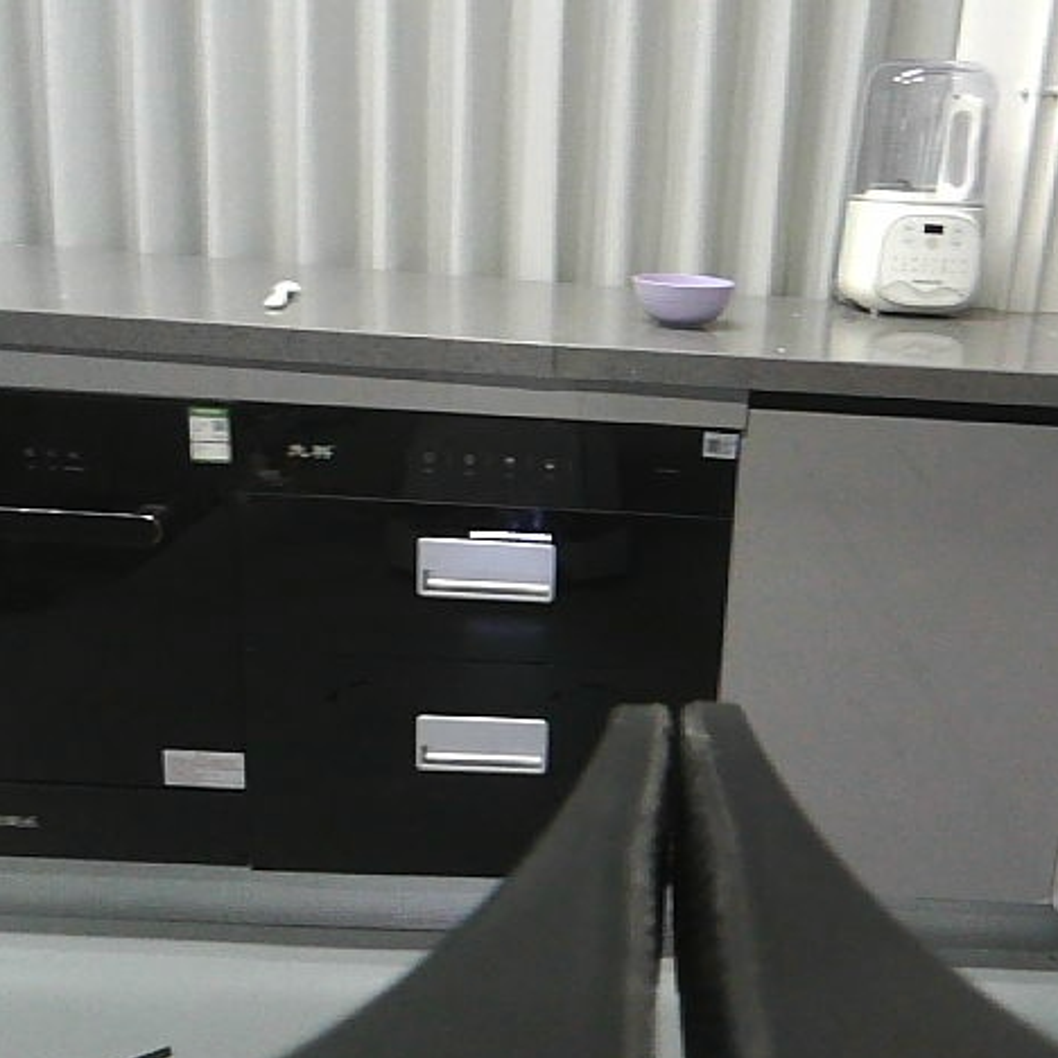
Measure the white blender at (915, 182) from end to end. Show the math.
Actual size ~ 36.1 cm
Endpoints: (905, 311), (925, 61)
Size in the image = sqrt((925 - 905)**2 + (311 - 61)**2) = 251 px
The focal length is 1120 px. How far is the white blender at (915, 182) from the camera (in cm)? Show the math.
Distance = focal length * actual size / size in the image = 1120 * 36.1 / 251 = 161.1 cm
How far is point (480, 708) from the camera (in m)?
1.411
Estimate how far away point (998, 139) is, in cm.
179.5
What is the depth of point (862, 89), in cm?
178.1
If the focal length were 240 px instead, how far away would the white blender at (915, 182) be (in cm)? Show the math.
Distance = focal length * actual size / size in the image = 240 * 36.1 / 251 = 34.5 cm
